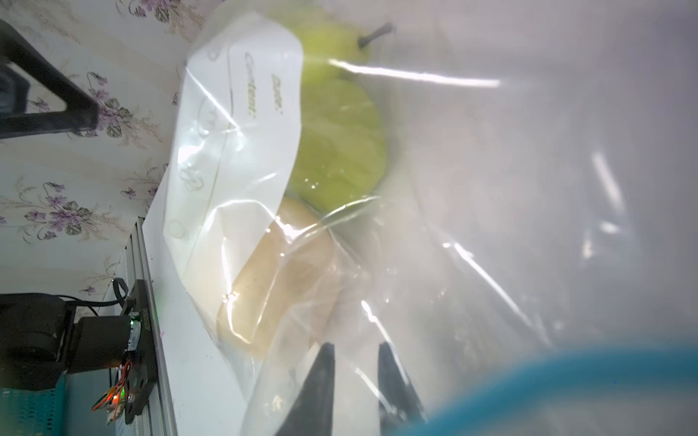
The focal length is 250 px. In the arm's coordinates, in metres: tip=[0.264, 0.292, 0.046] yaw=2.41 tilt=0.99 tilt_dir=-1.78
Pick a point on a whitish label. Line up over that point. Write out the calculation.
Whitish label: at (233, 132)
Spot straight below the gripper: (404, 345)
Error right in the image ≈ -0.045 m
Error up in the image ≈ 0.093 m
Image right, in the arm's axes = (cos(yaw), sin(yaw)) = (cos(2.41), sin(2.41)) = (-0.744, 0.668)
Image up, in the arm's axes = (-sin(yaw), cos(yaw)) = (-0.668, -0.744)
Move = error right * image right + error up * image up = -0.045 * (-0.744, 0.668) + 0.093 * (-0.668, -0.744) = (-0.029, -0.099) m
Goal = tip + move = (0.264, 0.292) + (-0.029, -0.099) = (0.235, 0.193) m
Distance to move = sqrt((-0.029)^2 + (-0.099)^2) = 0.103 m
Lined up already (within 0.02 m)? 0.103 >= 0.02, so no
